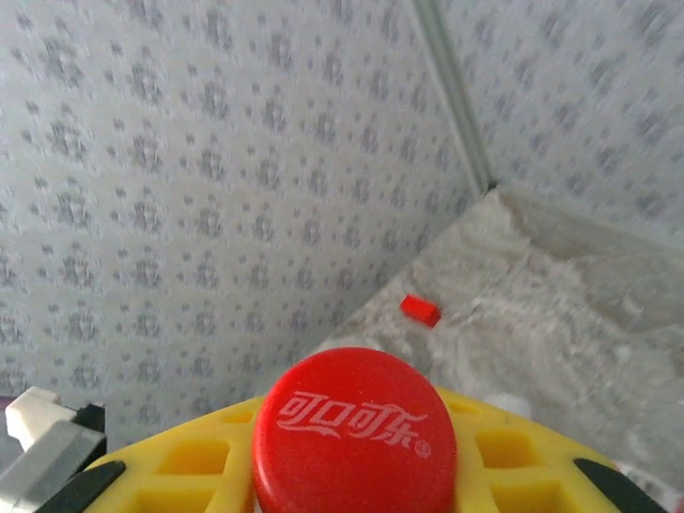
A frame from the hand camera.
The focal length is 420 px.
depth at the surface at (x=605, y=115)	0.549 meters
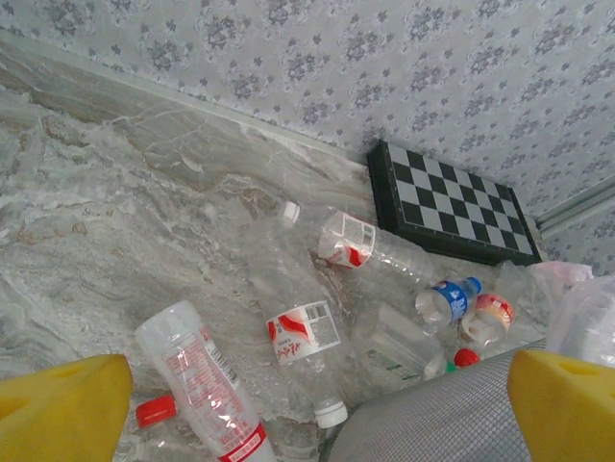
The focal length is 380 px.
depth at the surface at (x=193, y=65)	0.520 meters
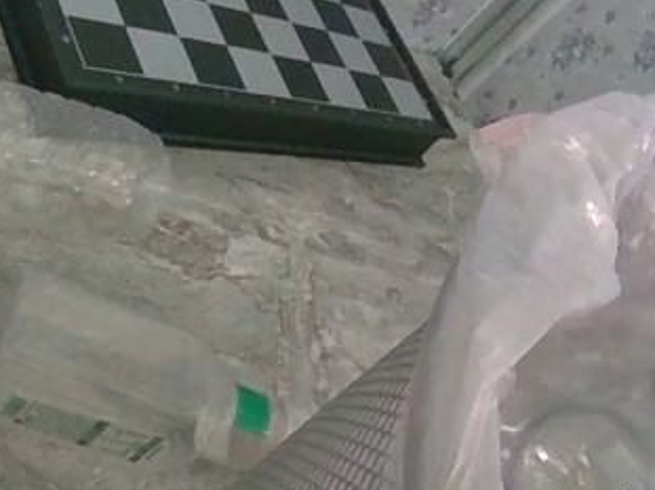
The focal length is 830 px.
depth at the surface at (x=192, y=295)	0.477 meters
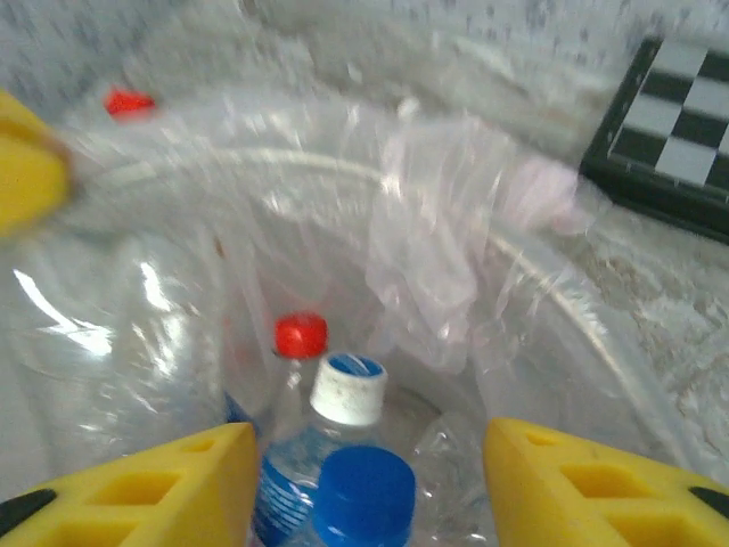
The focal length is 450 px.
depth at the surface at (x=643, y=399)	0.101 meters
